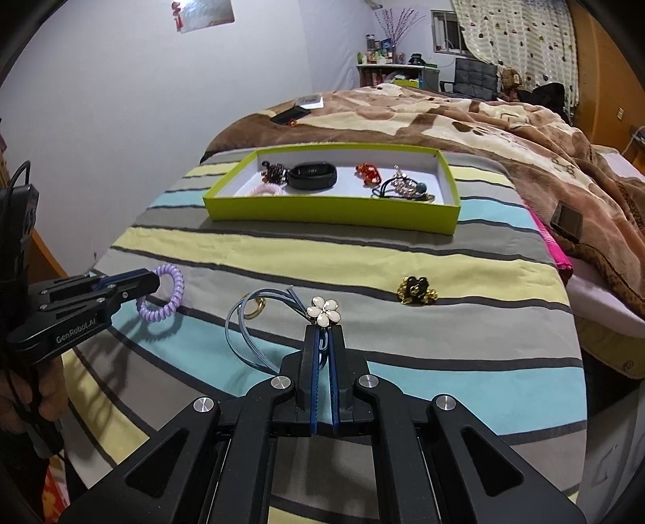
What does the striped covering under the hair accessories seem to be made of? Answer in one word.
Fabric

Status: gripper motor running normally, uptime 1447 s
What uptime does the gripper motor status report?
The gripper motor's reported uptime is 1447 s.

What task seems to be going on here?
Sorting hair ties into a box

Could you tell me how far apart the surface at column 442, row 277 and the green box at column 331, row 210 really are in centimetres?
around 11.7 centimeters

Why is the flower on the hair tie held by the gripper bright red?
It's actually white, not red.

